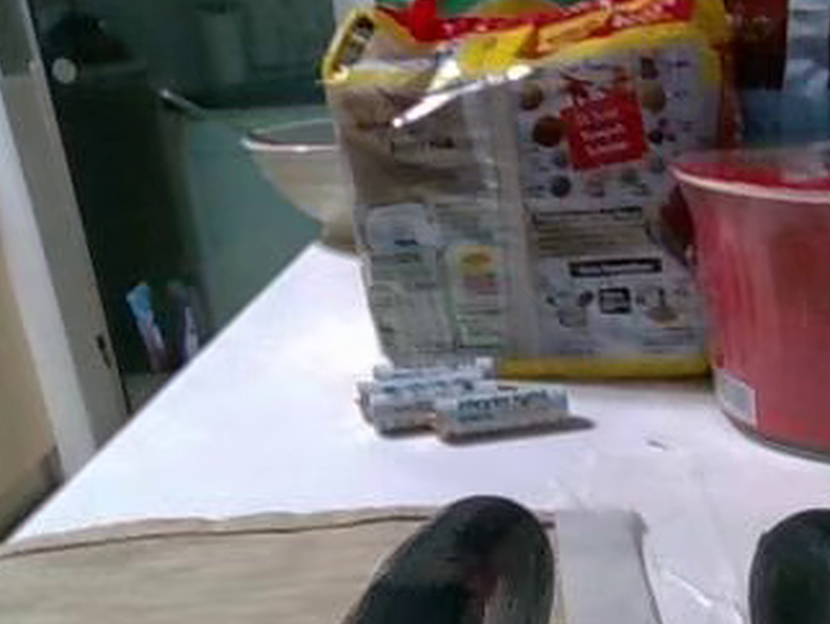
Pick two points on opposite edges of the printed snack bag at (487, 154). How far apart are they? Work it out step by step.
Actual span ≈ 14.2 cm
Opposite edges: (349, 164), (719, 140)
Span in the image = √((719 - 349)² + (164 - 140)²) = 371 px
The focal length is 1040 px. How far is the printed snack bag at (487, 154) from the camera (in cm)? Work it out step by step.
Distance from the camera = focal length · actual span / span in the image = 1040 · 14.2 / 371 = 39.8 cm
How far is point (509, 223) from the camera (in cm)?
39.3
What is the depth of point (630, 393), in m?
0.402
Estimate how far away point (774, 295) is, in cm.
31.8
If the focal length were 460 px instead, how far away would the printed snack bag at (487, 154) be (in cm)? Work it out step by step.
Distance from the camera = focal length · actual span / span in the image = 460 · 14.2 / 371 = 17.6 cm
